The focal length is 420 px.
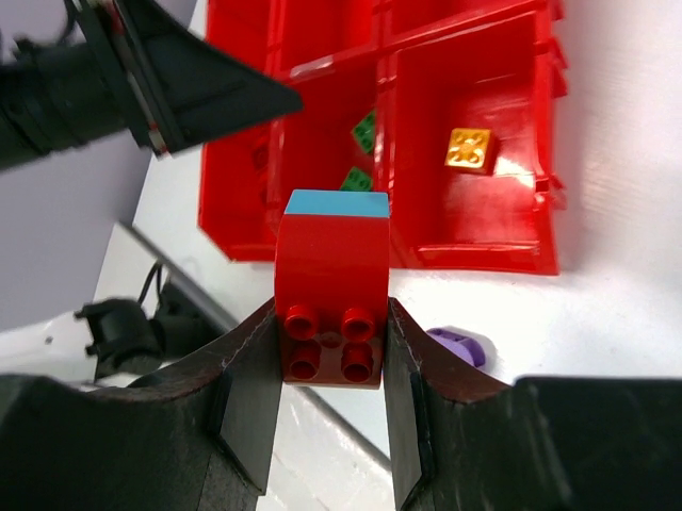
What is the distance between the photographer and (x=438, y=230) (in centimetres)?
37.6

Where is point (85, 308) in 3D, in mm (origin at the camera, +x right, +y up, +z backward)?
(-295, -61, -464)

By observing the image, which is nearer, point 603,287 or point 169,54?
point 169,54

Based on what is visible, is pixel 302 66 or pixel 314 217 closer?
pixel 314 217

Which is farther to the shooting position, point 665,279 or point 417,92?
point 417,92

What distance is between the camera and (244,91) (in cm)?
24.3

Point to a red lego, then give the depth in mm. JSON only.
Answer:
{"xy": [330, 287], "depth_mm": 119}

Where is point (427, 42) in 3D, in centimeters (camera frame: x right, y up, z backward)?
(5.8, 15.7, -30.9)

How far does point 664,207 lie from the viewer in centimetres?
28.5

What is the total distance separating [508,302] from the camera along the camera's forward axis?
1.130 ft

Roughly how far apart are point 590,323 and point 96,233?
0.749 meters

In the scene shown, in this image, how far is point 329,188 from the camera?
1.461 ft

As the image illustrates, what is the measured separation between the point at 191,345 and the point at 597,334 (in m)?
0.458

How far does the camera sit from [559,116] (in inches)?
12.86

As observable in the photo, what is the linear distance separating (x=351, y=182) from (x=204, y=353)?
0.340 metres

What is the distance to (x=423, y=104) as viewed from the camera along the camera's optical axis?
35.4cm

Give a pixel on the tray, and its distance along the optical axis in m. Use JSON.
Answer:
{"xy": [469, 229], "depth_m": 0.363}

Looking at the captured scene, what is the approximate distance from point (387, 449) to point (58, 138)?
368mm

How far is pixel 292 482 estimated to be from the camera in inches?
18.67
